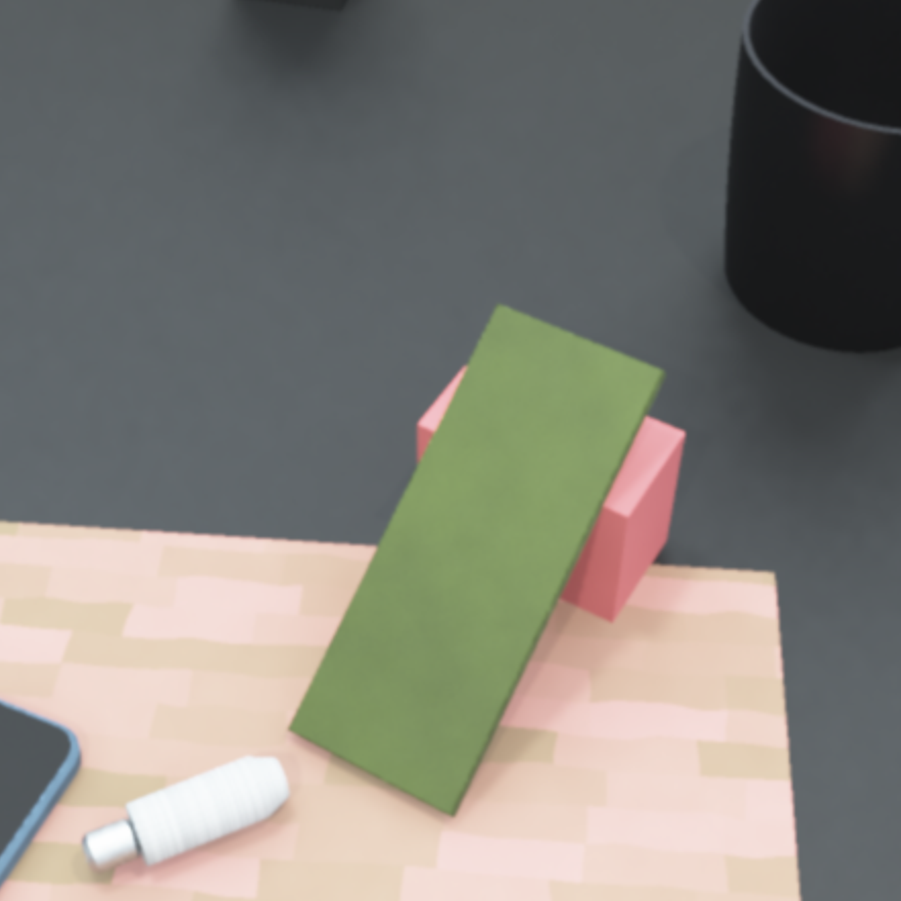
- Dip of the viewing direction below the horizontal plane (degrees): 48
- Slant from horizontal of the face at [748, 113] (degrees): 88
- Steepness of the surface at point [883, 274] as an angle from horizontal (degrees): 85
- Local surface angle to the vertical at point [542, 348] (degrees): 59
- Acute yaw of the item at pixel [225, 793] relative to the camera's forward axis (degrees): 63
